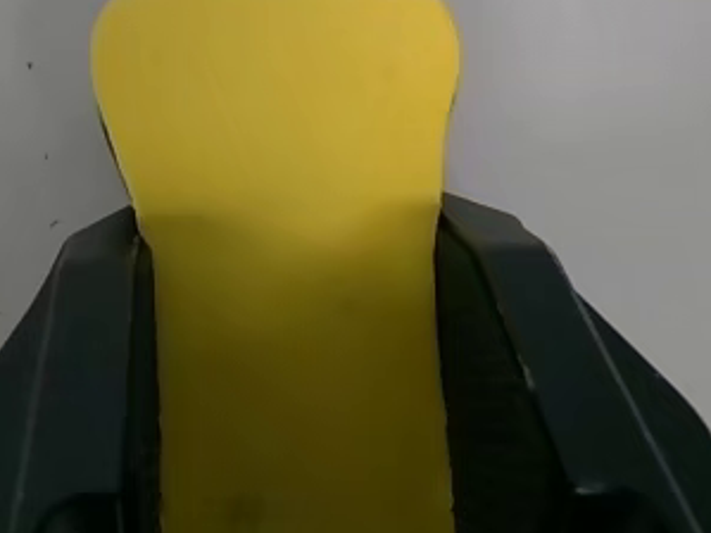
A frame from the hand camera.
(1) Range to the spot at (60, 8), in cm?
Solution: 10.9 cm
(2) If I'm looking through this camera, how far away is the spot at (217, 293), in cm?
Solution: 8.6 cm
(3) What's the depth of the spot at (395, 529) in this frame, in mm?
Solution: 87 mm
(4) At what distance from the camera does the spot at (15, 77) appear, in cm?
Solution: 10.7 cm
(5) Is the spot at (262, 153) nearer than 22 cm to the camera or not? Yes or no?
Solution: yes
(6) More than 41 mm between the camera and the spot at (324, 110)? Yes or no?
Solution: yes
